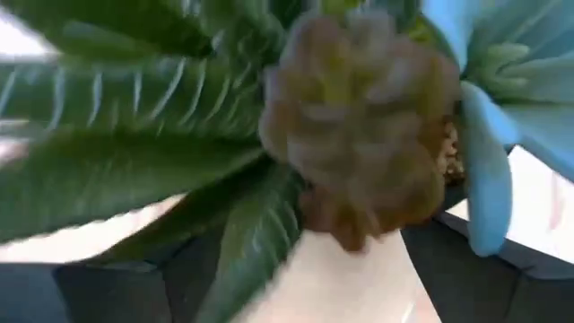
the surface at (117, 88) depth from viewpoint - 73 mm
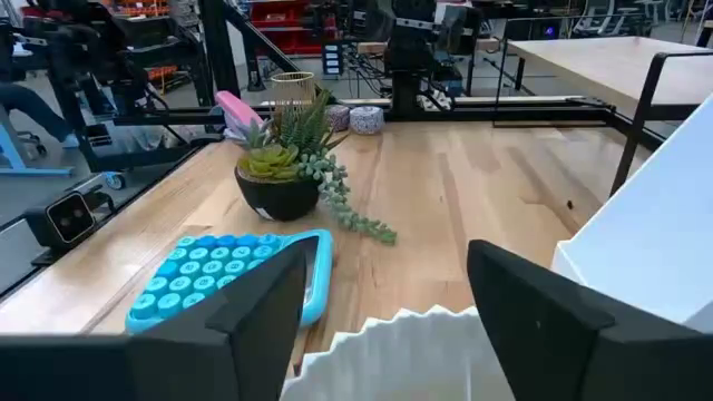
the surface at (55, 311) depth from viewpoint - 302 mm
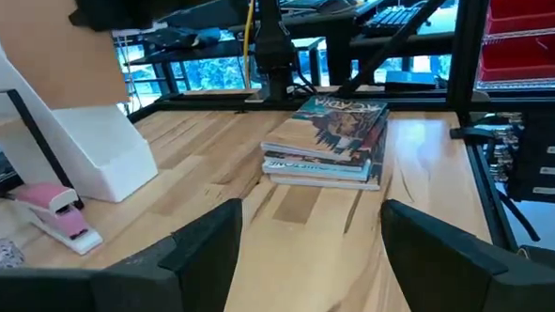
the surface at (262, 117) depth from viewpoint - 674 mm
